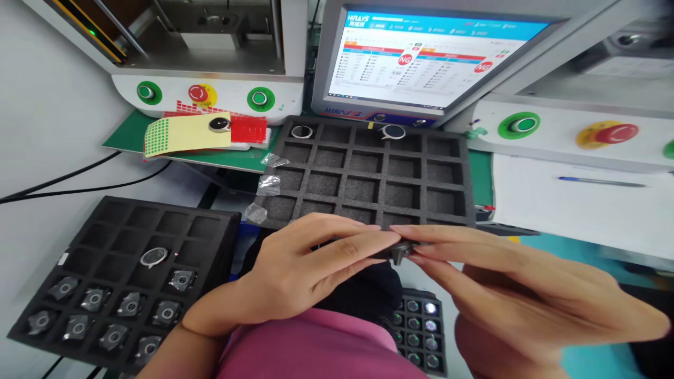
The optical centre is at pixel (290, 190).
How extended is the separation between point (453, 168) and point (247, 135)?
414 millimetres

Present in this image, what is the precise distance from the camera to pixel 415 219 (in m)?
0.279

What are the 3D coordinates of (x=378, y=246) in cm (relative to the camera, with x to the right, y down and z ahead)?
(5.2, 4.4, 9.9)

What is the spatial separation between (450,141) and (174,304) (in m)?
0.689

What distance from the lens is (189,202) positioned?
31.63 inches

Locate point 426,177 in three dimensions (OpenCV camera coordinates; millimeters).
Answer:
(239, -28, 296)

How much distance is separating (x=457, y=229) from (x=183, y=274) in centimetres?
43.3

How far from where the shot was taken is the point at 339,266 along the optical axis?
9.7cm

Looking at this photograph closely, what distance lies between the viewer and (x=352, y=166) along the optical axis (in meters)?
0.328

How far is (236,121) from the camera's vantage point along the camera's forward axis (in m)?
0.361

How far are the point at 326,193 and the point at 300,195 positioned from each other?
0.181ft

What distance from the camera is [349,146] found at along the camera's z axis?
0.323 metres

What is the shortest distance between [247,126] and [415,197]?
0.375 metres

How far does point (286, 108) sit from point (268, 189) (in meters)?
0.233

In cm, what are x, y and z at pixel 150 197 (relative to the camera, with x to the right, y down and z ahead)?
(-51.5, 3.7, 62.2)

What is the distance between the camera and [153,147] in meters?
0.369

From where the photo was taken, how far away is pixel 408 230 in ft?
0.372

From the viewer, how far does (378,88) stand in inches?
11.63
